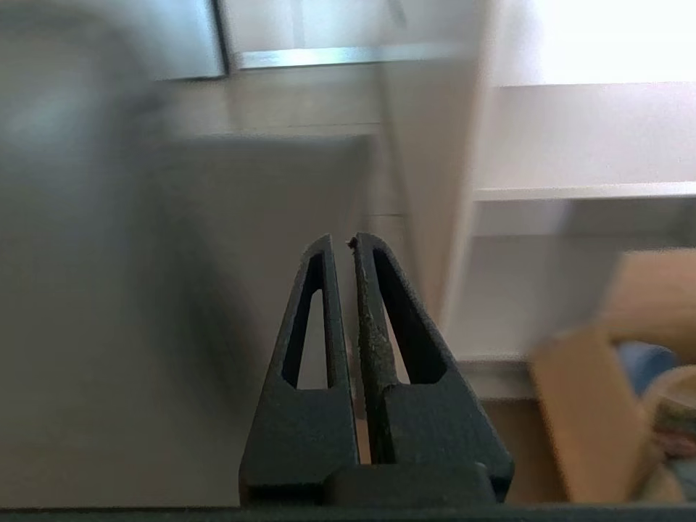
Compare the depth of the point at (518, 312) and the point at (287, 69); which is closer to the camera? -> the point at (518, 312)
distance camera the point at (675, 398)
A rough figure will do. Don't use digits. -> sixty-three centimetres
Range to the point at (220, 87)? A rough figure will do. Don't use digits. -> two hundred centimetres
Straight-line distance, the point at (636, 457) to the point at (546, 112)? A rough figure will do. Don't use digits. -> forty-nine centimetres
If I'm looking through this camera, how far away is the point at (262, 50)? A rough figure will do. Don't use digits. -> two hundred nine centimetres
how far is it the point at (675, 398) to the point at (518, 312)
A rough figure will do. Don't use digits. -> twenty-eight centimetres
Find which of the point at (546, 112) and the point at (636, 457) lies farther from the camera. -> the point at (546, 112)
